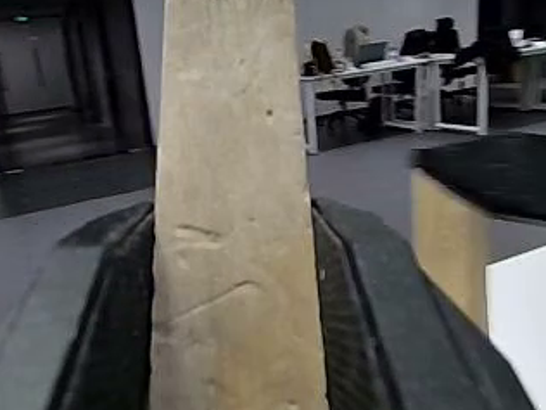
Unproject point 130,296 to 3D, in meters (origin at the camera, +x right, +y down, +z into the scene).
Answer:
(-0.022, 0.014, 0.081)

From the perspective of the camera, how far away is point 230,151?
101 mm

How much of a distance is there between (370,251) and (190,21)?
0.063 meters

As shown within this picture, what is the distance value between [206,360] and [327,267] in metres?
0.027

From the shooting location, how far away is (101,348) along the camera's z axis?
0.067 meters

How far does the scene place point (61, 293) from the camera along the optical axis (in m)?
0.069

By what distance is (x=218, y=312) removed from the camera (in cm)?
9.2

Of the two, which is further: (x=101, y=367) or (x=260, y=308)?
(x=260, y=308)

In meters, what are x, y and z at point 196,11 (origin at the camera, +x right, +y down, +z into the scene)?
(-0.016, -0.041, 0.110)

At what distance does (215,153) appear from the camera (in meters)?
0.101

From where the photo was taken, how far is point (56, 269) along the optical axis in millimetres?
74

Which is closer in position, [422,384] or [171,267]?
[422,384]

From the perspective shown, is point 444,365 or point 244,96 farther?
point 244,96

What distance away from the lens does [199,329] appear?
0.301ft

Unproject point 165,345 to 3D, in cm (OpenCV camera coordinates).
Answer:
(-1.9, 2.4, 9.1)

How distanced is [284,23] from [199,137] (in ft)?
0.104

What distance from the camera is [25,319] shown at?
0.066 metres

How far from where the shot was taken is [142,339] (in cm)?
8.6

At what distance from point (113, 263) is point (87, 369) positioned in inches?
0.69

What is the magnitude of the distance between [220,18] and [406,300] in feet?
0.235

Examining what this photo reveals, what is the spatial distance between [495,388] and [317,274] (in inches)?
1.52
